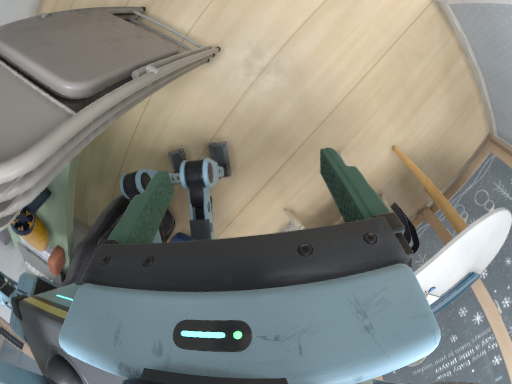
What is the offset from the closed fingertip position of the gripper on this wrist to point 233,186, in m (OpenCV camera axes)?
(-0.115, -0.015, 1.035)

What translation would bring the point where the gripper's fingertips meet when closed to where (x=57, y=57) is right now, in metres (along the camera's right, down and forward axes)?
(-0.323, -0.210, 0.045)

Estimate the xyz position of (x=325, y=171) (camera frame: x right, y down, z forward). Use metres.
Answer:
(0.046, -0.014, 0.137)

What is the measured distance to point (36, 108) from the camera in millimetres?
161

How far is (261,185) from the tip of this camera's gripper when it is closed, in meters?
1.036

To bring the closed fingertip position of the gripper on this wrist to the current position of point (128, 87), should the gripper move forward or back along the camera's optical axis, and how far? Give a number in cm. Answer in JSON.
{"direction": "forward", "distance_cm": 13.0}

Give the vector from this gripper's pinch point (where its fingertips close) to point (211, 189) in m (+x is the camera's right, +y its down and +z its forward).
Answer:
(-0.242, 0.001, 1.044)

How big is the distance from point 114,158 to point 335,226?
132.4 centimetres

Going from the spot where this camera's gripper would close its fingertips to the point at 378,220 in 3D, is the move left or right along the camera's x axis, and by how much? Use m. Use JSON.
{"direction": "right", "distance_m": 0.050}

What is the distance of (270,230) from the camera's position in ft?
4.550

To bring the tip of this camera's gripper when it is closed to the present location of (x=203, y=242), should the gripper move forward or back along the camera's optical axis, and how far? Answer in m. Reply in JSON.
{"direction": "back", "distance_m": 0.084}

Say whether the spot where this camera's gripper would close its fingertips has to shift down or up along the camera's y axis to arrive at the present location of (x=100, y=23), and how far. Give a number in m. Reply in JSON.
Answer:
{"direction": "up", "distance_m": 0.422}

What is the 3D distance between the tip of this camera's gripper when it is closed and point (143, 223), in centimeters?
7.6

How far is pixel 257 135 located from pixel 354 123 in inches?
19.80

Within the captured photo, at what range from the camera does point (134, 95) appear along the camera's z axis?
1.091ft

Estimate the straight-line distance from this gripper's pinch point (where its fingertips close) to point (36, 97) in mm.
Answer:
321

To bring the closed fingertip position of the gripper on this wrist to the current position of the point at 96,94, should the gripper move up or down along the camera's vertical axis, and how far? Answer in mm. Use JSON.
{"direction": "up", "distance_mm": 150}

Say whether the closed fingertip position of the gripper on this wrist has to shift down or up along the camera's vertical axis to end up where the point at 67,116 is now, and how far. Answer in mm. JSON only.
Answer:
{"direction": "up", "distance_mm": 84}

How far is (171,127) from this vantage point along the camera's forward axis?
0.980 meters

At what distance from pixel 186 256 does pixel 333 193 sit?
93mm
